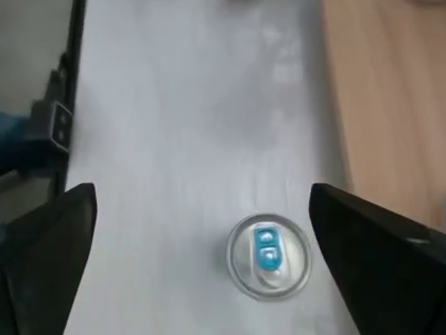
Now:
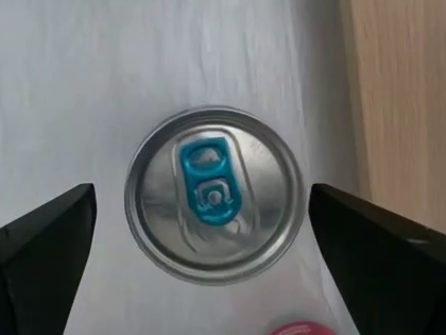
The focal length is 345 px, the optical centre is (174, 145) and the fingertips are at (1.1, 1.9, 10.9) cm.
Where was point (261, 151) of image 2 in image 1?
[293, 237]
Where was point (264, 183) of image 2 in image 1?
[294, 254]
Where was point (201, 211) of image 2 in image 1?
[261, 261]
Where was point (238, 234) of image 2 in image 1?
[279, 277]
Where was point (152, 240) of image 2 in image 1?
[235, 273]
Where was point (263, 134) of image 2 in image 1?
[294, 229]
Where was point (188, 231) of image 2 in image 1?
[253, 271]
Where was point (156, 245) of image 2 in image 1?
[236, 275]
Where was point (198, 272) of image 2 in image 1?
[255, 295]
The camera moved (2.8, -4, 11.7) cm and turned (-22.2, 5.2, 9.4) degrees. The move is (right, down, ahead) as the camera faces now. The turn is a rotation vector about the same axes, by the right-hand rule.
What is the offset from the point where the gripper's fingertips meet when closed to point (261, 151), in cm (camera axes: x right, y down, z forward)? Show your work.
Match in image 1: (293, 237)
Lens distortion: small
Without the rotation = (293, 237) rotated by (22.2, -5.2, -9.4) degrees = (259, 84)
Parallax in y = 84 - 151 = -67 px
Pixels from centre = 84 - 145 = -61 px
Depth = (focal length · move down - pixels from centre · move ahead) / parallax = (345 · (-4) - (-61) · 11.7) / (-67) = (-1380 - (-713.7)) / (-67) = -666.3 / (-67) = 9.9 cm
Right of the camera = (x - centre x) · depth / focal length = (261 - 174) · 9.9 / 345 = 2.5 cm
Down from the camera = (y - centre y) · depth / focal length = (151 - 145) · 9.9 / 345 = 0.2 cm
Offset = (right, down, depth) - fingertips = (2.5, 0.2, 9.9) - (1.1, 1.9, 10.9) = (1.4, -1.7, -1.0) cm
Between the fingers? no
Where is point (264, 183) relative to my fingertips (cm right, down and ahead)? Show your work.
Match in image 1: (294, 254)
Lens distortion: small
Without the rotation = (294, 254) rotated by (22.2, -5.2, -9.4) degrees = (261, 99)
Parallax in y = 99 - 183 = -84 px
Pixels from centre = 99 - 145 = -46 px
Depth = (focal length · move down - pixels from centre · move ahead) / parallax = (345 · (-4) - (-46) · 11.7) / (-84) = (-1380 - (-538.2)) / (-84) = -841.8 / (-84) = 10.0 cm
Right of the camera = (x - centre x) · depth / focal length = (264 - 174) · 10.0 / 345 = 2.6 cm
Down from the camera = (y - centre y) · depth / focal length = (183 - 145) · 10.0 / 345 = 1.1 cm
Offset = (right, down, depth) - fingertips = (2.6, 1.1, 10.0) - (1.1, 1.9, 10.9) = (1.5, -0.8, -0.9) cm
Between the fingers? maybe
